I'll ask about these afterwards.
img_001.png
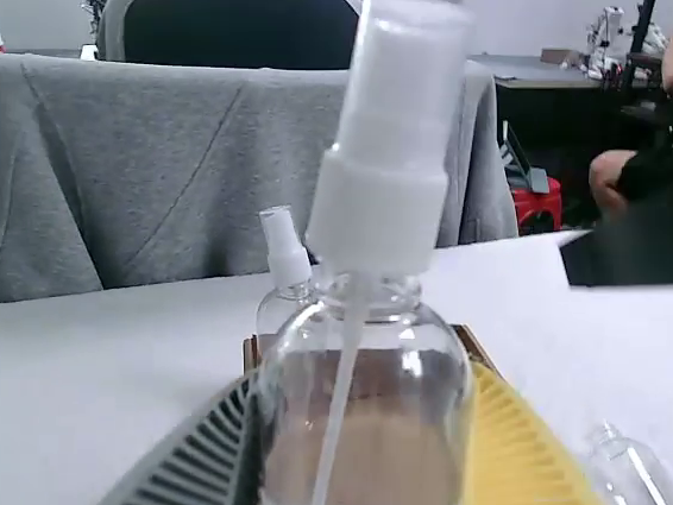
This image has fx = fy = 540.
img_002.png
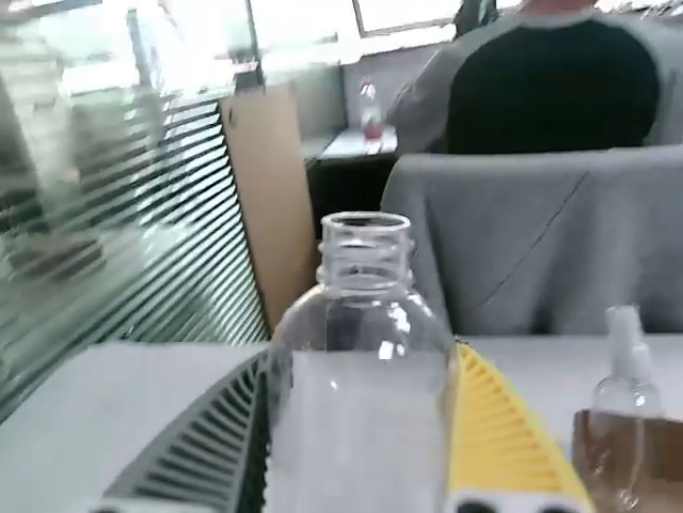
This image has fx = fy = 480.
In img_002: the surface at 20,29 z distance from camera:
599 mm.
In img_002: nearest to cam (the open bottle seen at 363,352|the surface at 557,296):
The open bottle seen at 363,352.
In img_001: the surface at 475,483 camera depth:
87 mm.
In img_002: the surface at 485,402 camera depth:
96 mm.
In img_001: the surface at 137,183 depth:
514 mm.
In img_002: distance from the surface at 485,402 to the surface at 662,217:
516 mm.
